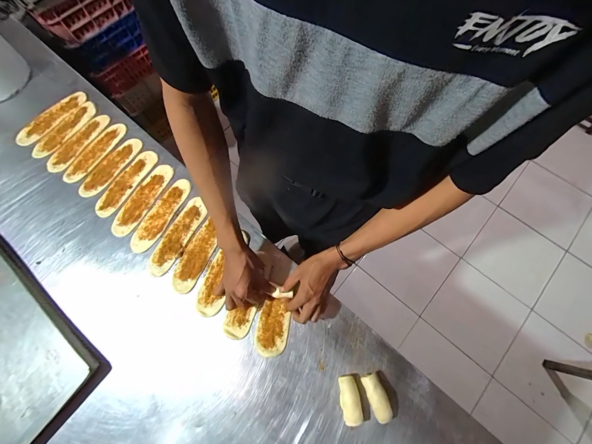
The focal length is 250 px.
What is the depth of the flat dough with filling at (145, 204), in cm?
64.6
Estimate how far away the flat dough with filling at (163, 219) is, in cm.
63.3
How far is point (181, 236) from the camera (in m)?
0.614
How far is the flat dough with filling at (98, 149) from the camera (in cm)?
69.6
